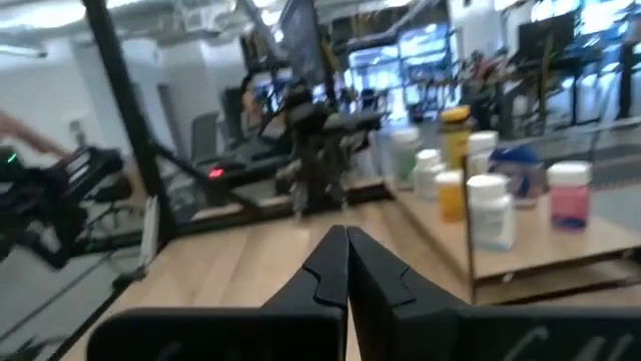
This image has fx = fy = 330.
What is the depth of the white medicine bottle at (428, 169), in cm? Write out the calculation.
True size ~ 8.6 cm
Endpoints: (423, 198), (432, 149)
Size in the image = sqrt((432 - 423)**2 + (198 - 149)**2) = 50 px
Distance from the camera = focal length * true size / size in the image = 330 * 8.6 / 50 = 56.8 cm
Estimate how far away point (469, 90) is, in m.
4.29
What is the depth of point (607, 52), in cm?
384.0
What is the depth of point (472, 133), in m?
0.63
